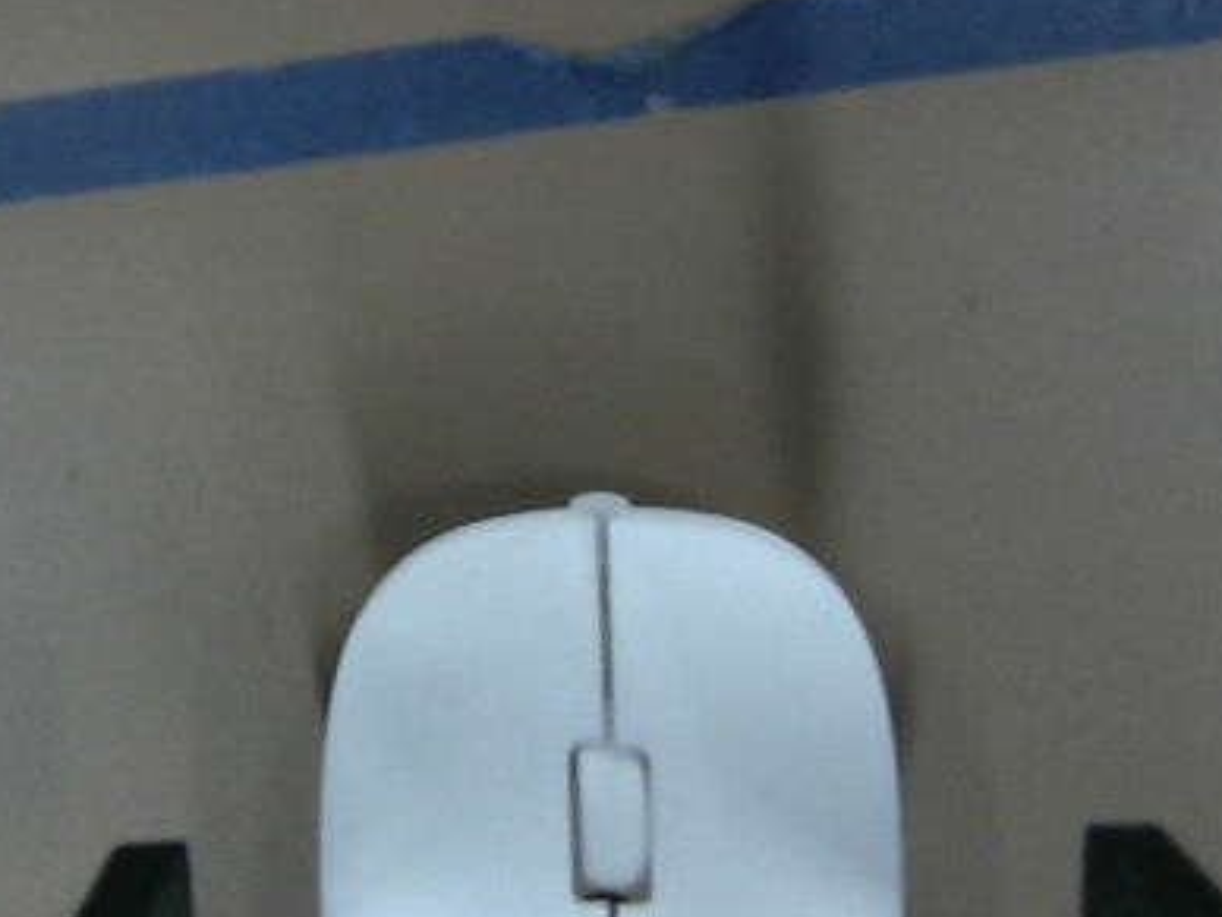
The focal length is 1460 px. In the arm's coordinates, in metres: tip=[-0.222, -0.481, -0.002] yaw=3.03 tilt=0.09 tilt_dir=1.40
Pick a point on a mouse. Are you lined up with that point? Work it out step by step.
Mouse: pixel (615, 855)
Spot straight below the gripper: (628, 868)
Gap right in the image ≈ -0.002 m
Gap up in the image ≈ 0.013 m
Image right, in the arm's axes = (cos(yaw), sin(yaw)) = (cos(3.03), sin(3.03)) = (-0.994, 0.111)
Image up, in the arm's axes = (-sin(yaw), cos(yaw)) = (-0.111, -0.994)
Move = gap right * image right + gap up * image up = -0.002 * (-0.994, 0.111) + 0.013 * (-0.111, -0.994) = (0.001, -0.013) m
Goal = tip + move = (-0.222, -0.481) + (0.001, -0.013) = (-0.221, -0.494) m
Length of the move = sqrt(0.001^2 + (-0.013)^2) = 0.013 m
Lined up (within 0.02 m)? 0.013 < 0.02, so yes
